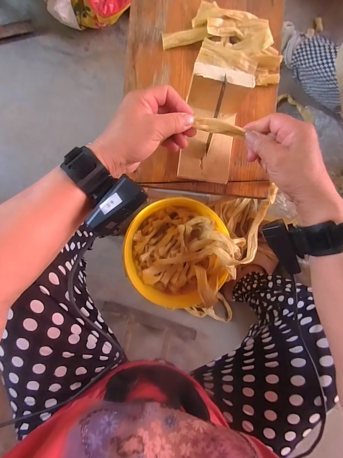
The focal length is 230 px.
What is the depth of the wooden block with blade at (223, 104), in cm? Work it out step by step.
Edges: (225, 68), (199, 181)
Actual span ~ 15.7 cm
Span in the image = sqrt((225 - 199)**2 + (181 - 68)**2) = 116 px
Distance from the camera = focal length * actual span / span in the image = 230 * 15.7 / 116 = 31.1 cm
